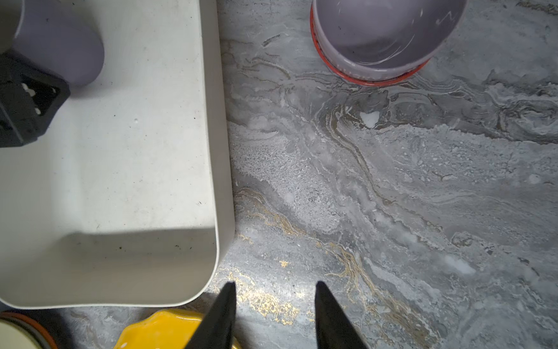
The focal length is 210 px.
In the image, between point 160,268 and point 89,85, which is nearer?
point 160,268

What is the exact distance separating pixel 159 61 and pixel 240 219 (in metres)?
0.215

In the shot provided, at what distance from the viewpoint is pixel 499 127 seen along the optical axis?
236mm

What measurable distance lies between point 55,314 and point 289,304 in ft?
1.074

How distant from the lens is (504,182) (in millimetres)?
236

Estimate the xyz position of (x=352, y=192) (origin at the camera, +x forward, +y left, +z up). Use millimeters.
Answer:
(251, -84, -19)

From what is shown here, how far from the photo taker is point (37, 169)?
0.948ft

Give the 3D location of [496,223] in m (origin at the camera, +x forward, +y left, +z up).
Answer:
(0.237, -0.235, -0.050)

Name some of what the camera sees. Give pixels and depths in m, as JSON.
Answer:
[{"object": "round lilac red-banded ceramic bowl", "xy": [386, 26], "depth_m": 0.220}]

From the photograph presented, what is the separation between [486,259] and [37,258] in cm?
54.6

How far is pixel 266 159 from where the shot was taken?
26.0cm

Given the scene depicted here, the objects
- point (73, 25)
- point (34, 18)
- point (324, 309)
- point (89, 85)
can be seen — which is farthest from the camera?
point (89, 85)

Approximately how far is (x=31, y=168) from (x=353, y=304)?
1.505 ft

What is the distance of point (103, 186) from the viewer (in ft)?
0.919

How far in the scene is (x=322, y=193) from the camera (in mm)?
254

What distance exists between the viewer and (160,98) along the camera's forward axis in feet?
0.887

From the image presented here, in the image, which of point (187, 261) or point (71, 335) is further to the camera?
point (71, 335)

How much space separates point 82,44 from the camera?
0.778 ft
